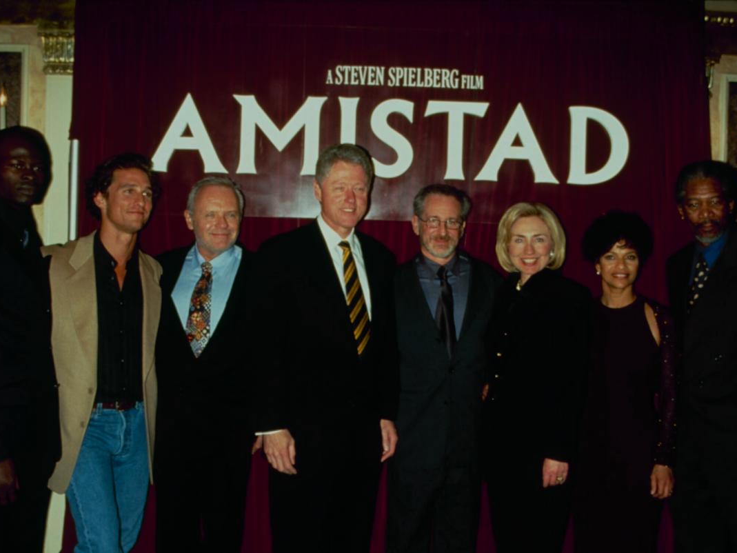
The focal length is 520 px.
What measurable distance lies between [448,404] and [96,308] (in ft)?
4.96

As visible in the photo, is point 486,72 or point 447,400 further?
point 486,72

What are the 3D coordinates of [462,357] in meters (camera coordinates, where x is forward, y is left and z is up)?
(2.26, -0.41, -0.35)

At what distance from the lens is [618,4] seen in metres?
3.25

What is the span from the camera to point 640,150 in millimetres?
3262

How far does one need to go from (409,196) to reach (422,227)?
806 millimetres

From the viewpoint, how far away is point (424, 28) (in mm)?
3190

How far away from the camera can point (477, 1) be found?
320 centimetres

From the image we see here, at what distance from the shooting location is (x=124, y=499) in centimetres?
224

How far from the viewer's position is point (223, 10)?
3157 mm

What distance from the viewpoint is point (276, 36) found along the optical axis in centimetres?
316

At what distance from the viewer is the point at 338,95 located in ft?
10.4

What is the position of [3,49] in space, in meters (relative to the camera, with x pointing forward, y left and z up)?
(3.25, 2.28, 1.42)

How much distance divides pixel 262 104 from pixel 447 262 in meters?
1.60

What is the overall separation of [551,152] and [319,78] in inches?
59.2

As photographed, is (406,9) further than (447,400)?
Yes

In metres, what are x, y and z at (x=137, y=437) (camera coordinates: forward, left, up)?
(2.21, 0.98, -0.68)

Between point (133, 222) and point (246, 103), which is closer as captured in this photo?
point (133, 222)

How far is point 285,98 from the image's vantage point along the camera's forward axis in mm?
3167

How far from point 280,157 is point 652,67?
7.80 ft

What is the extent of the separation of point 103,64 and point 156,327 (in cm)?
185
